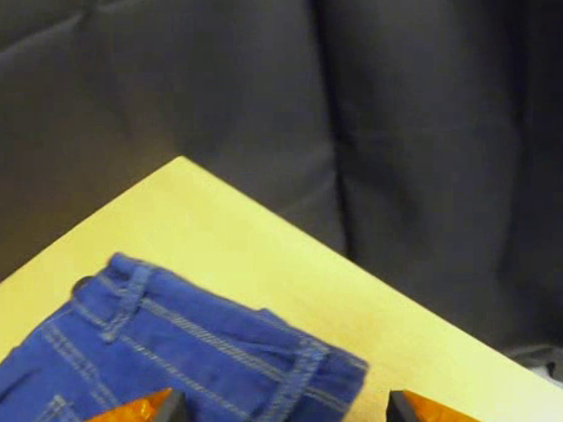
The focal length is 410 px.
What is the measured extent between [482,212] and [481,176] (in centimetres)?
6.0

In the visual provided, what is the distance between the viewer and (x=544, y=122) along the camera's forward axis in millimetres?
361

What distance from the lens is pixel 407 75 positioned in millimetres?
396

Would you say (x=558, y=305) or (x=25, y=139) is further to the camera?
(x=558, y=305)

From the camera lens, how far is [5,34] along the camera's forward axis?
191 millimetres

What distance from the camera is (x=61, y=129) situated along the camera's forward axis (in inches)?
10.14

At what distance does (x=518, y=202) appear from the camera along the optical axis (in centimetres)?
43.1

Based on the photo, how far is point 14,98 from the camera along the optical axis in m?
0.219

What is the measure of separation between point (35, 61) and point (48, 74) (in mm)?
15

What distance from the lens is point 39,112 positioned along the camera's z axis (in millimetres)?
238

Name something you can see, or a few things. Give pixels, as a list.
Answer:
- waist (212, 320)
- jeans (174, 372)

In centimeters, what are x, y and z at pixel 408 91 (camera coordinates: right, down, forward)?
(14.0, -15.0, 40.8)

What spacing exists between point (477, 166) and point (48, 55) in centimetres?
44.7

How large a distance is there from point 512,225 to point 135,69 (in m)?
0.468

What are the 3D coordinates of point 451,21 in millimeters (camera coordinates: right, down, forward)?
(169, -217, 334)

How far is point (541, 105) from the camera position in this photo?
35.2 centimetres
